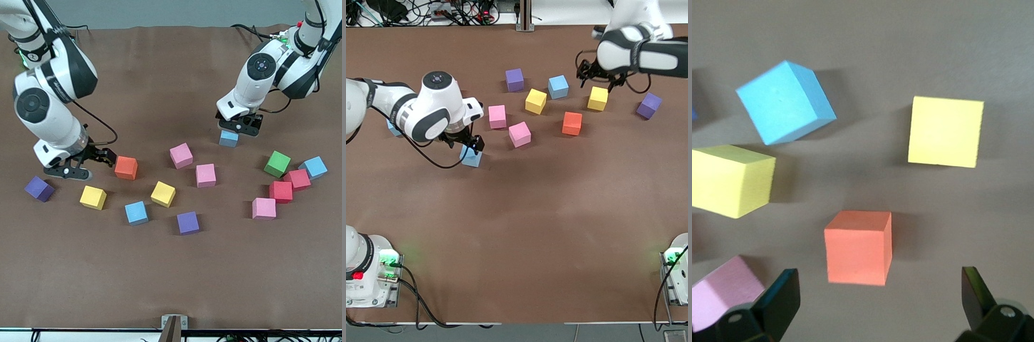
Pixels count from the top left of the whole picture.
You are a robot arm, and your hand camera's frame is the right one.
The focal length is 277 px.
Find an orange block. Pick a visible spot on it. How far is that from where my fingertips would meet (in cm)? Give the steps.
Where the fingertips would meet: pixel (880, 272), depth ≈ 16.4 cm
Orange block: pixel (858, 247), depth ≈ 27.7 cm
Ahead = object depth − fingertip depth = 27.7 − 16.4 = 11.3 cm
Right of the fingertips ≈ -3.0 cm
Down from the fingertips ≈ 1.6 cm
Distance = √(ahead² + right² + down²) = √(11.3² + (-3.0)² + 1.6²) = 11.8 cm
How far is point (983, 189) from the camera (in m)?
0.316
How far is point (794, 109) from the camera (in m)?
0.261
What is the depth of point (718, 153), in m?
0.290
